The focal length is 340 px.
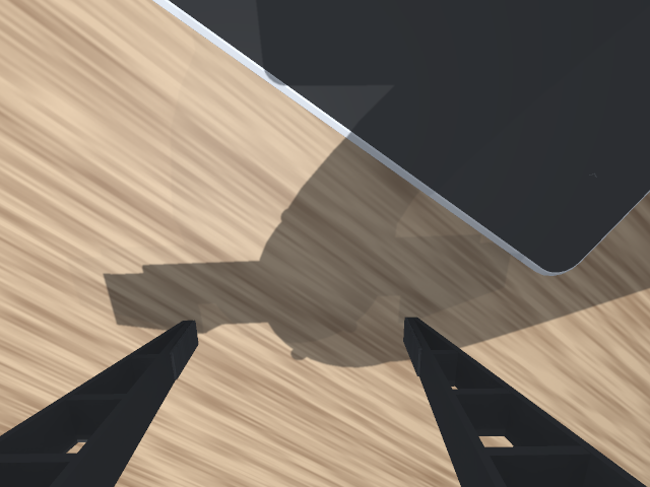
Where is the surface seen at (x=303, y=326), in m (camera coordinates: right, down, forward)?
(-0.008, 0.029, 0.121)

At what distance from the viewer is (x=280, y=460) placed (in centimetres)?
14.4

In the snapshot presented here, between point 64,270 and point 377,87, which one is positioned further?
point 64,270

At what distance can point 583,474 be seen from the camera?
0.06 m

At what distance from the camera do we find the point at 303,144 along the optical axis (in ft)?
0.33

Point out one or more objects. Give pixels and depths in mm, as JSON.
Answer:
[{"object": "phone", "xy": [470, 101], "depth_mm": 90}]

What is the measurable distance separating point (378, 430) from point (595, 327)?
9.2 centimetres

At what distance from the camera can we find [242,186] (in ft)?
0.34

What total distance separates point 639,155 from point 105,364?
0.18 metres

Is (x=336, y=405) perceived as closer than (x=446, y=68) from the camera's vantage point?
No

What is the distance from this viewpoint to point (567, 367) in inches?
5.28

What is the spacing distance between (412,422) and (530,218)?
9.3 cm

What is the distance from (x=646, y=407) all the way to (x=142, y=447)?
0.684ft

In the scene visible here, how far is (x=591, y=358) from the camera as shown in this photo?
0.437 ft

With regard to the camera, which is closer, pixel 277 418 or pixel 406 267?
pixel 406 267

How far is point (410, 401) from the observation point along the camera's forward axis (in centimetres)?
13.6

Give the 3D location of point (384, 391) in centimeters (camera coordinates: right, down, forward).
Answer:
(2.3, 5.8, 13.4)

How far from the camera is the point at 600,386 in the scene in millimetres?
139
